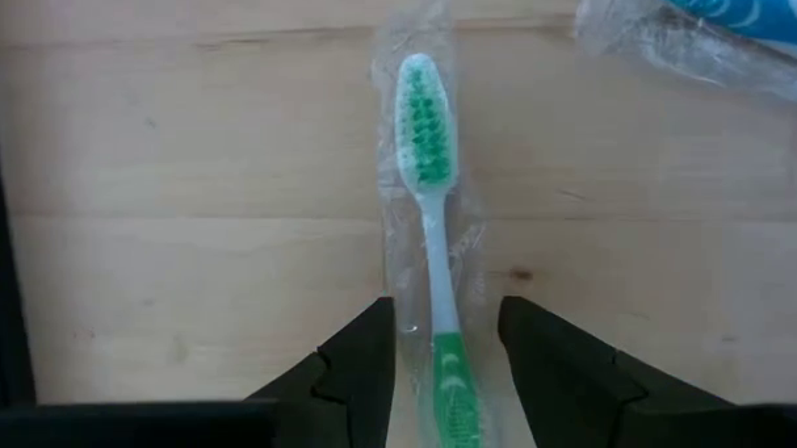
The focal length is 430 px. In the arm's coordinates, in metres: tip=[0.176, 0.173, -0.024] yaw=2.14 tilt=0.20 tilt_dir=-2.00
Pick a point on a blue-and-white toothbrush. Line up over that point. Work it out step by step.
Blue-and-white toothbrush: pixel (781, 21)
Going straight down, the gripper lands at: (449, 311)
Offset right in the image ≈ 0.059 m
Offset up in the image ≈ 0.063 m
Image right, in the arm's axes = (cos(yaw), sin(yaw)) = (cos(2.14), sin(2.14)) = (-0.539, 0.842)
Image up, in the arm's axes = (-sin(yaw), cos(yaw)) = (-0.842, -0.539)
Move = offset right · image right + offset up · image up = 0.059 · (-0.539, 0.842) + 0.063 · (-0.842, -0.539) = (-0.085, 0.016) m
New position = tip + move = (0.176, 0.173) + (-0.085, 0.016) = (0.091, 0.189) m
Distance to move = √((-0.085)² + 0.016²) = 0.086 m
Lined up before the move (within 0.02 m)? 0.086 ≥ 0.02, so no
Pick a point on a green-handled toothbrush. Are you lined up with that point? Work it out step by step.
Green-handled toothbrush: pixel (426, 128)
Going straight down, the gripper lands at: (449, 311)
Offset right in the image ≈ -0.005 m
Offset up in the image ≈ 0.045 m
Image right, in the arm's axes = (cos(yaw), sin(yaw)) = (cos(2.14), sin(2.14)) = (-0.539, 0.842)
Image up, in the arm's axes = (-sin(yaw), cos(yaw)) = (-0.842, -0.539)
Move = offset right · image right + offset up · image up = -0.005 · (-0.539, 0.842) + 0.045 · (-0.842, -0.539) = (-0.035, -0.028) m
New position = tip + move = (0.176, 0.173) + (-0.035, -0.028) = (0.141, 0.145) m
Distance to move = √((-0.035)² + (-0.028)²) = 0.045 m
Lined up (within 0.02 m)? 0.045 ≥ 0.02, so no
